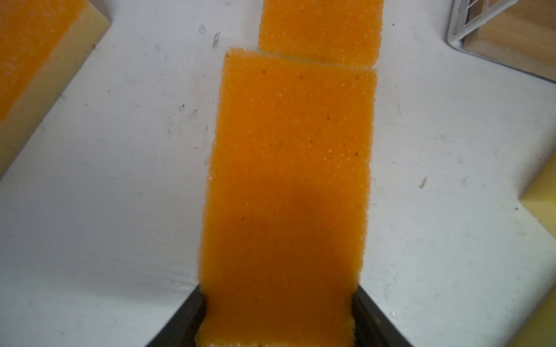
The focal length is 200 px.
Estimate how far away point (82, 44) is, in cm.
11.1
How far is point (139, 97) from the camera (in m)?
0.119
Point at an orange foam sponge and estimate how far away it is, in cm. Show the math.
Location: (325, 30)
Endpoints: (259, 32), (380, 32)
Apparent size = 380 − 259 = 121 px
True size ≈ 6.8 cm
Distance from the camera = focal length × true size ÷ apparent size = 200 × 6.8 ÷ 121 = 11.2 cm
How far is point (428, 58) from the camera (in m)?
0.133
